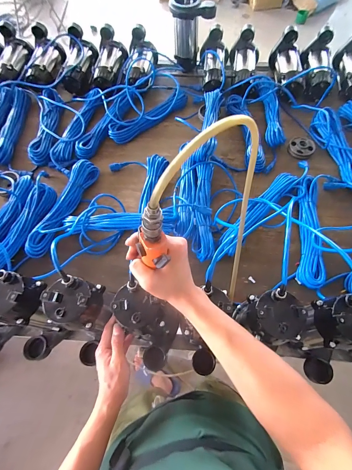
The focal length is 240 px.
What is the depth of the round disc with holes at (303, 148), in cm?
86.8
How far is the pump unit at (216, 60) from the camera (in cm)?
97.5
